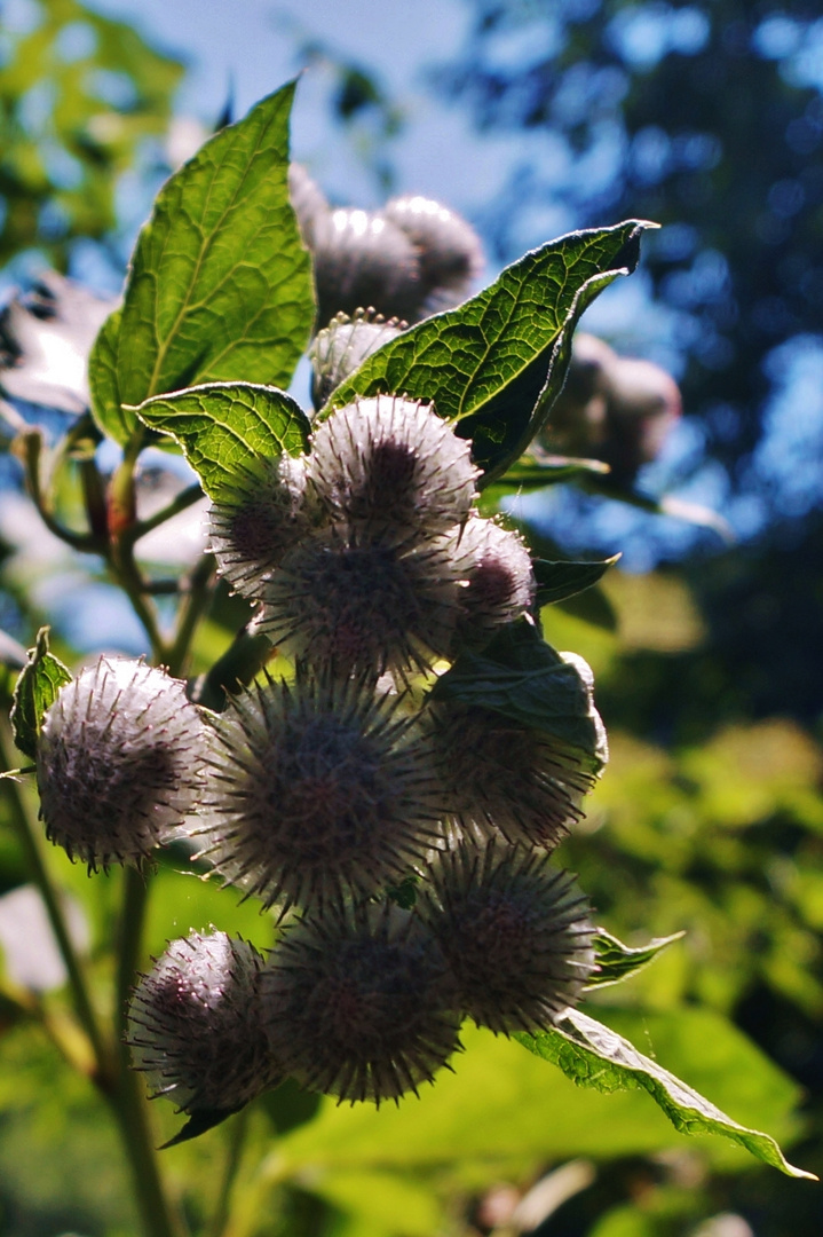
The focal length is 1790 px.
Farther one, the sunlit leaf @ [216, 273] or the spiny bur @ [317, 793]?
A. the sunlit leaf
B. the spiny bur
=> A
Is the distance from the camera to point [191, 225] smaller than the distance from the camera to point [261, 989]?
A. Yes
B. No
=> B
Estimate, in the real 3D scene, the distance from the sunlit leaf @ [216, 273] to the spiny bur @ [317, 793].
A. 8 cm
B. 6 cm
=> A
